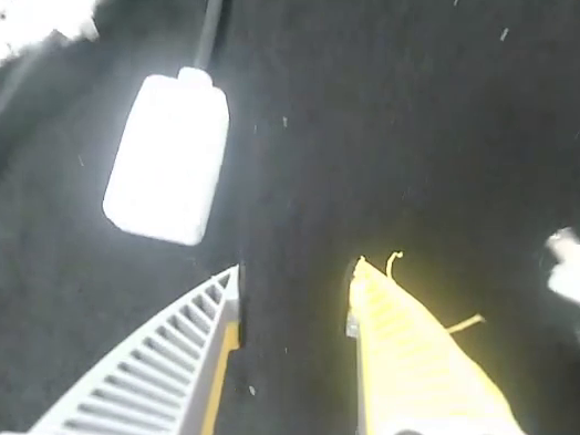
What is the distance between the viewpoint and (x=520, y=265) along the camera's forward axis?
0.576ft

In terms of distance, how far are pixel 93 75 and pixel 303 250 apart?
9.7cm

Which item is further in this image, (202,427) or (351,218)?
(351,218)

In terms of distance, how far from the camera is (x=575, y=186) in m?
0.18

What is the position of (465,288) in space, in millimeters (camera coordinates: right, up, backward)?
(60, -24, -173)

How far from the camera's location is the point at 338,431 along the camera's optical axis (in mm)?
162

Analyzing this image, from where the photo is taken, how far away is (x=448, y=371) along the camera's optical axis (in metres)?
0.09

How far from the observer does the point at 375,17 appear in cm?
19.0

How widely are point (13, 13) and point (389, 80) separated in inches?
5.12

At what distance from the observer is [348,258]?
0.567ft

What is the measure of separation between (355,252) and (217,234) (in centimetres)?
4.8

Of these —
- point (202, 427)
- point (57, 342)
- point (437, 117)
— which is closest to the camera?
point (202, 427)

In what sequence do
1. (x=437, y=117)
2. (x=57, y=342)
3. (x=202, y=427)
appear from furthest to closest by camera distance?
(x=437, y=117) > (x=57, y=342) > (x=202, y=427)

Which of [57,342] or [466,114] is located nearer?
[57,342]

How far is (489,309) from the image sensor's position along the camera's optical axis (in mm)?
172

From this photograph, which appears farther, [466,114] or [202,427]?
[466,114]

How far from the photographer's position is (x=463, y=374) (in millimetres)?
87

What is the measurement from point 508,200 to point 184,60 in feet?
0.42

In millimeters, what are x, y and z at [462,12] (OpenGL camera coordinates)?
(66, 78, -192)

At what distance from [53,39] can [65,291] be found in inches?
3.23

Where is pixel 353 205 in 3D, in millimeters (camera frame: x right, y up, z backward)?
(22, 4, -176)

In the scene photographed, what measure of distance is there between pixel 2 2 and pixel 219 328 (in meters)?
0.14

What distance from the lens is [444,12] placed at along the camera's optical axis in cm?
19.2
